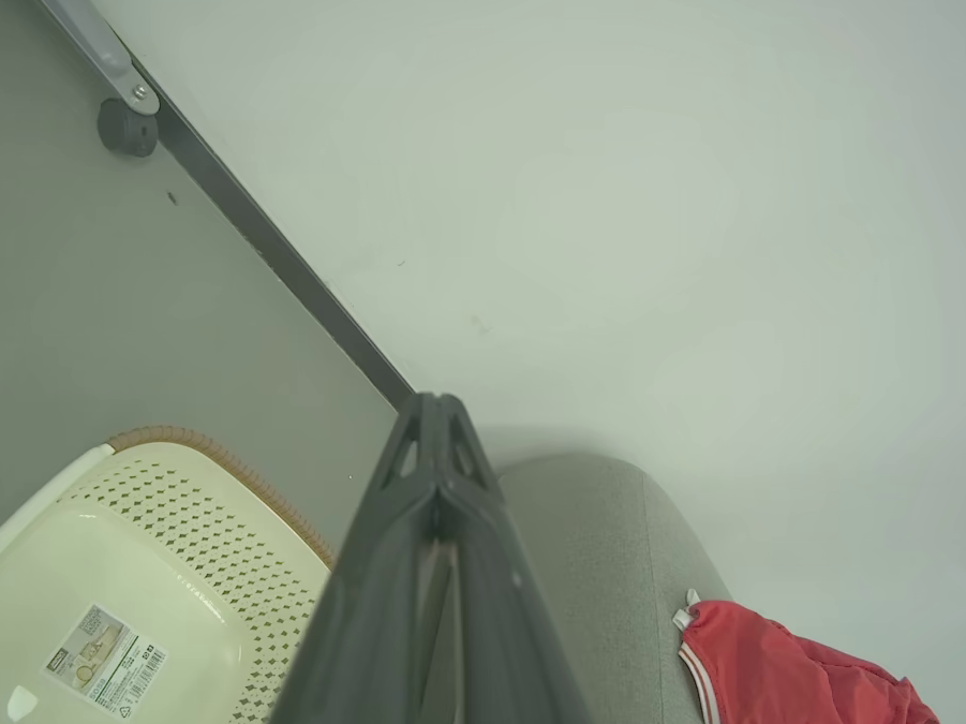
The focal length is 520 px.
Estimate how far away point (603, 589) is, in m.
0.61
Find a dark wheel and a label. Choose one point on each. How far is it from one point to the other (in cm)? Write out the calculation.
Dark wheel: at (129, 131), depth ≈ 56.1 cm
Label: at (105, 662), depth ≈ 42.5 cm
Offset in the image plane ≈ 51.9 cm
Depth offset = 56.1 - 42.5 = 13.6 cm
Distance = √(offset in the image plane² + depth offset²) = √(51.9² + 13.6²) = 53.7 cm
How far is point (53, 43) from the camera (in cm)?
56.0
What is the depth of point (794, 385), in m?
0.67
